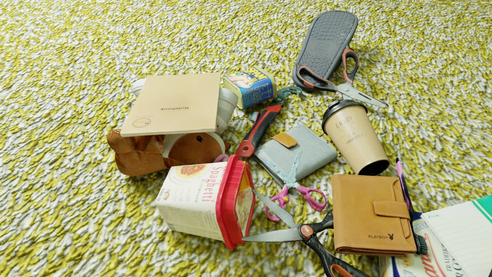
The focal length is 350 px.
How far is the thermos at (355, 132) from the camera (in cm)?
65.7
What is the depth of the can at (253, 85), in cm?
77.2
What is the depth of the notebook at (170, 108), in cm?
61.6
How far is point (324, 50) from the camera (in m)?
0.845
